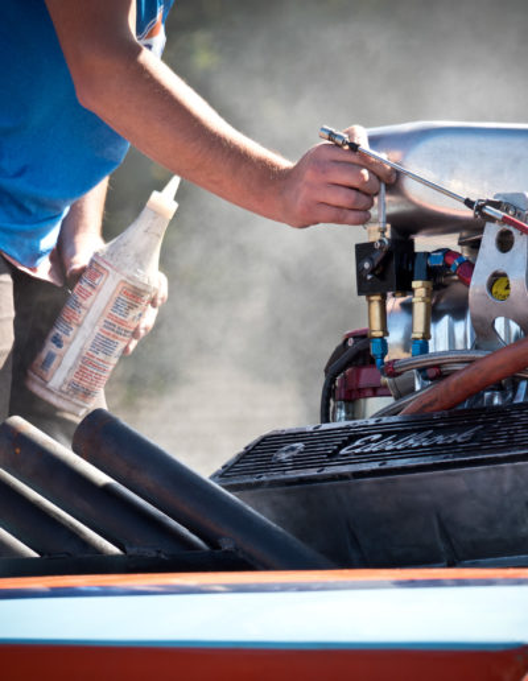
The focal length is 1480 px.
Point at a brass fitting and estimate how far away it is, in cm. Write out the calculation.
Location: (421, 309)
Endpoints: (420, 339), (423, 281)
Size in pixels = √((423 − 420)² + (339 − 281)²) = 58 px
Physical size ≈ 5.8 cm
Distance from the camera = focal length × physical size ÷ size in pixels = 1480 × 5.8 ÷ 58 = 148.0 cm
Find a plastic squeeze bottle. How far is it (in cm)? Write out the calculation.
Location: (103, 310)
Endpoints: (53, 403), (177, 178)
Size in pixels = √((177 − 53)² + (403 − 178)²) = 257 px
Physical size ≈ 28.6 cm
Distance from the camera = focal length × physical size ÷ size in pixels = 1480 × 28.6 ÷ 257 = 164.7 cm
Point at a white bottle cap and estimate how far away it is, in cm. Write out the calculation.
Location: (165, 199)
Endpoints: (157, 213), (177, 176)
Size in pixels = √((177 − 157)² + (213 − 176)²) = 42 px
Physical size ≈ 5.0 cm
Distance from the camera = focal length × physical size ÷ size in pixels = 1480 × 5.0 ÷ 42 = 176.2 cm
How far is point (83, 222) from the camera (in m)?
1.872
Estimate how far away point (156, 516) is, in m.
1.075
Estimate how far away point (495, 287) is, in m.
1.399
